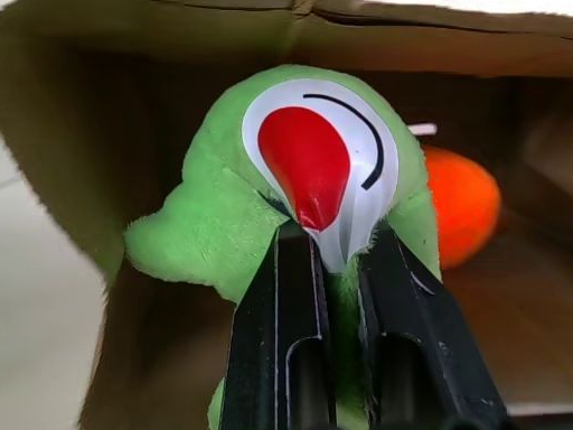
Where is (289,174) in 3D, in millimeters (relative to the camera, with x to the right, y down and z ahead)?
(1, -8, 86)

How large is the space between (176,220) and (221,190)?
0.01 m

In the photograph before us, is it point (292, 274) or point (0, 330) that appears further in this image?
point (0, 330)

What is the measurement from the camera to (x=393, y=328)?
6.3cm

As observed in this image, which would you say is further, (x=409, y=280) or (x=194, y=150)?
(x=194, y=150)

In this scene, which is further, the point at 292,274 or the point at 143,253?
the point at 143,253

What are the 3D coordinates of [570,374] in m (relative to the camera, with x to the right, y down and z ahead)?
(0.095, 0.053, 0.147)

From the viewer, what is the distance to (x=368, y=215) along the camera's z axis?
0.08 metres

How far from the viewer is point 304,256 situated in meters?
0.07

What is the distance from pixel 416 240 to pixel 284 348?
0.04 metres

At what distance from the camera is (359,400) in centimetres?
7.2

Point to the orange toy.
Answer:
(462, 204)

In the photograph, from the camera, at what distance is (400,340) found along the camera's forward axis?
62 mm

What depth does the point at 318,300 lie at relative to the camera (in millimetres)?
67

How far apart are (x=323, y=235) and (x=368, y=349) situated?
0.066ft

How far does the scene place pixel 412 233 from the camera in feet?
0.29

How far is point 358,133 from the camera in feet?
0.29

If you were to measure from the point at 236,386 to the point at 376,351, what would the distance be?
20 mm
